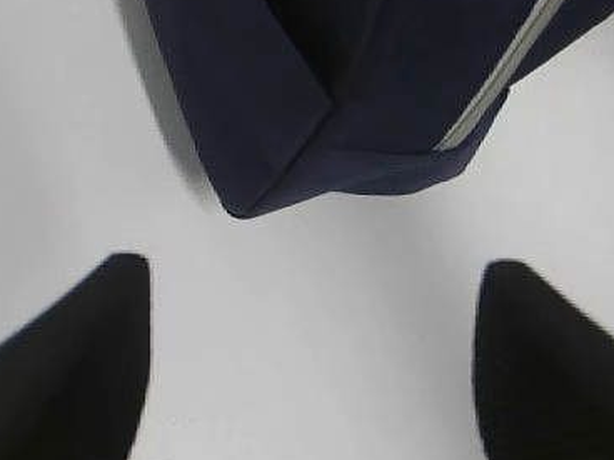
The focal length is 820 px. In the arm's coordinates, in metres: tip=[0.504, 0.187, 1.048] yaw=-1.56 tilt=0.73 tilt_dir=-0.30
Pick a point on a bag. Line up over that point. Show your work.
Bag: at (326, 12)
Going straight down, the gripper lands at: (151, 392)
Gap right in the image ≈ 0.038 m
Gap up in the image ≈ 0.125 m
Image right, in the arm's axes = (cos(yaw), sin(yaw)) = (cos(-1.56), sin(-1.56)) = (0.011, -1.000)
Image up, in the arm's axes = (-sin(yaw), cos(yaw)) = (1.000, 0.011)
Move = gap right × image right + gap up × image up = 0.038 × (0.011, -1.000) + 0.125 × (1.000, 0.011) = (0.125, -0.037) m
Goal = tip + move = (0.504, 0.187) + (0.125, -0.037) = (0.629, 0.150) m
Distance to move = √(0.125² + (-0.037)²) = 0.130 m
Lined up to begin with (within 0.02 m)? 0.130 ≥ 0.02, so no
